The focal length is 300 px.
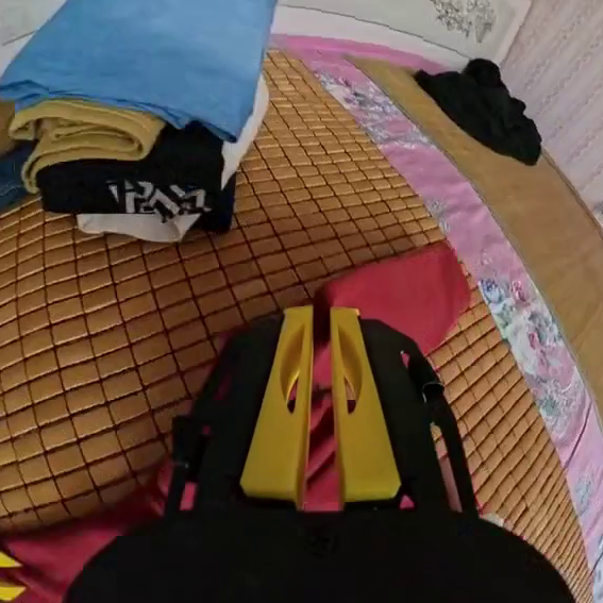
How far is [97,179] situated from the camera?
22.9 cm

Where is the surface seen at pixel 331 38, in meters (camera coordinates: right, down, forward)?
(0.068, -0.723, 0.634)

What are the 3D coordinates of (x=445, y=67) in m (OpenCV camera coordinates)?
(0.553, -0.941, 0.889)

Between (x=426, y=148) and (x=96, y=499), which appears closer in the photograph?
(x=96, y=499)

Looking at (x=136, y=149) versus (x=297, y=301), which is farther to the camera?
(x=297, y=301)

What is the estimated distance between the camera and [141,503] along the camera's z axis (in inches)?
7.76

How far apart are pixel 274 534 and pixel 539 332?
0.630 meters

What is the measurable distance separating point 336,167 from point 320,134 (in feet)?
0.286

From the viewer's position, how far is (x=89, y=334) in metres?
0.250

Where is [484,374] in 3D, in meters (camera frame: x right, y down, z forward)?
(0.267, 0.107, 0.378)

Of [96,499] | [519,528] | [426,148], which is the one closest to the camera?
[96,499]

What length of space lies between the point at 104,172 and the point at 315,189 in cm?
27.9

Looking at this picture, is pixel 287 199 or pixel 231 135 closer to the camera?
pixel 231 135

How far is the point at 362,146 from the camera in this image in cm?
50.5

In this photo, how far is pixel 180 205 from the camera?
27.2 cm

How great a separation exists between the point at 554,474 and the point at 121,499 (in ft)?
2.032

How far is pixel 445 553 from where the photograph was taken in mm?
38

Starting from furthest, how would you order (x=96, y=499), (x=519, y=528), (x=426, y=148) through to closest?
(x=426, y=148) > (x=519, y=528) > (x=96, y=499)

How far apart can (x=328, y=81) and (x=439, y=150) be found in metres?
0.310

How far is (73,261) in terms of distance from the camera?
0.894 feet

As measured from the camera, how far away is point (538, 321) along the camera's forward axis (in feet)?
1.561

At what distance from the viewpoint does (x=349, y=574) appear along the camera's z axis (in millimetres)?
37

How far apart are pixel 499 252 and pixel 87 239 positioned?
677 mm
